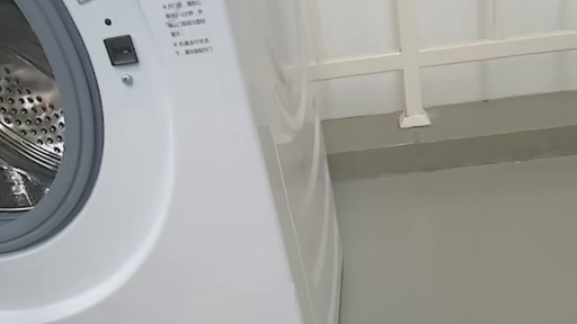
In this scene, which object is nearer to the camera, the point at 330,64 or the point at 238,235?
the point at 238,235

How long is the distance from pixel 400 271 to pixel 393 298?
0.240 feet

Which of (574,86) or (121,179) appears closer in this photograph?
(121,179)

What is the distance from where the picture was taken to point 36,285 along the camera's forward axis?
0.574 meters

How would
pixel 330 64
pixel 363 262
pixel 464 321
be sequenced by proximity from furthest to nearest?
pixel 330 64 > pixel 363 262 > pixel 464 321

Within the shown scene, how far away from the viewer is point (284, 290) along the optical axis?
52.0 cm

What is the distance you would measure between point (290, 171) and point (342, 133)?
753 mm

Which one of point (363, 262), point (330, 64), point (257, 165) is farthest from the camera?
point (330, 64)

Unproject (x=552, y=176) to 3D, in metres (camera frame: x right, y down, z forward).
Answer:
(0.543, 0.024, 1.106)

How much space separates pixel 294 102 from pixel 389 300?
1.186 feet

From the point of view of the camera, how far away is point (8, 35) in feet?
2.573

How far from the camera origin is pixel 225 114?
0.458 m

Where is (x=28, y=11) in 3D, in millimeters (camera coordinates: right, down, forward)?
(-191, -109, 462)

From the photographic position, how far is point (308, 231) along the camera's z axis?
0.626 metres

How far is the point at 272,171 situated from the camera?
49.6 cm

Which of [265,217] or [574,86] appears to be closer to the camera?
[265,217]

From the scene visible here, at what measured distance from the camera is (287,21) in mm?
666

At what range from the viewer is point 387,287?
860 millimetres

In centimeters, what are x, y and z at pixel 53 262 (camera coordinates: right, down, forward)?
(-22.6, 9.9, 56.1)

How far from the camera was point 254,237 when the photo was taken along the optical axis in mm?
501

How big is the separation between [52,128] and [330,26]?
66.4 cm

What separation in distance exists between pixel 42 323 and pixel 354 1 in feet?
2.992

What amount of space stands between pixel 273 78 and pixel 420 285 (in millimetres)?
457
